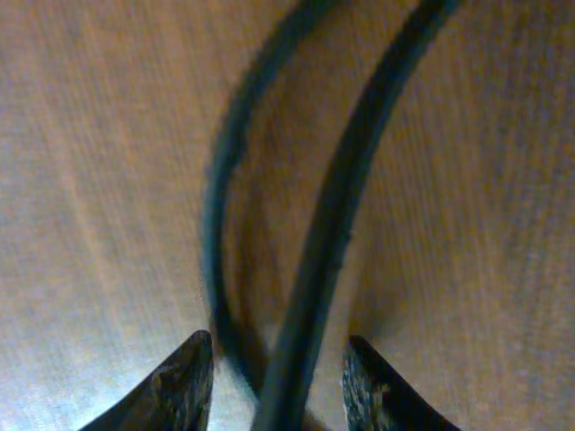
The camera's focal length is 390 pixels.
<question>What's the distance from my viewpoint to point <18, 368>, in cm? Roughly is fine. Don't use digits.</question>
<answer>ten centimetres</answer>
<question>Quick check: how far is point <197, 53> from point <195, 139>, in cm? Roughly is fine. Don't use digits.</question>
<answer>two centimetres</answer>
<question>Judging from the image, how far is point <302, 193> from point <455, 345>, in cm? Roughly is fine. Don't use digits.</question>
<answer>six centimetres</answer>
